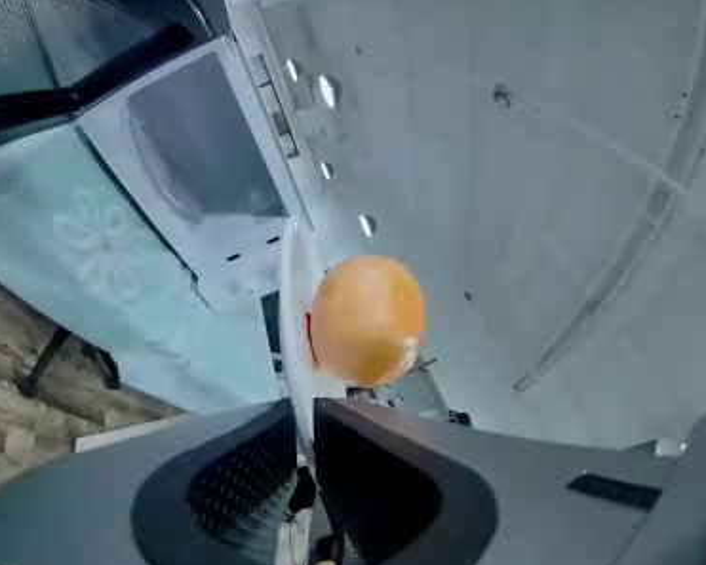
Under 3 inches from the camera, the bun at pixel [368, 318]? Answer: no
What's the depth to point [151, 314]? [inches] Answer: About 13.1 inches from the camera.
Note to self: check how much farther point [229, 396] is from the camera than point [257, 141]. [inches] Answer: Point [229, 396] is farther by 5.9 inches.
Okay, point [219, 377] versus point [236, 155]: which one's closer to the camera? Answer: That would be point [236, 155].
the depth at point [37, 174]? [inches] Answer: Roughly 7.1 inches from the viewpoint.
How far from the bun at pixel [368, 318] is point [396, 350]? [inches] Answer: They're about 0.9 inches apart.
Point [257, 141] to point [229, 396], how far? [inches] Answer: About 18.3 inches, straight-line.
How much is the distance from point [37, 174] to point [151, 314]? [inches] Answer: About 9.0 inches.
